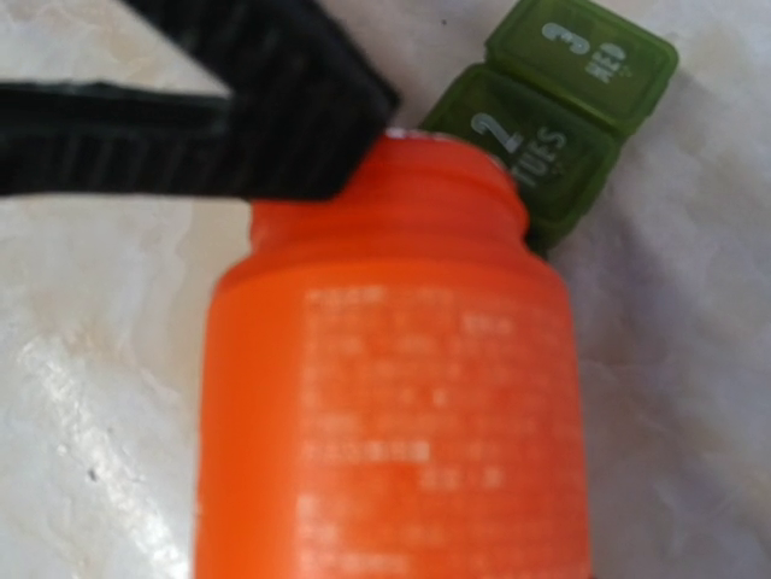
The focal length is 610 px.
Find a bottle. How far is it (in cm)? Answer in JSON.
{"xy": [392, 419], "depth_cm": 5.8}
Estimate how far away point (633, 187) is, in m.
0.150
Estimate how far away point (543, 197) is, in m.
0.125
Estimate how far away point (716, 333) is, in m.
0.140
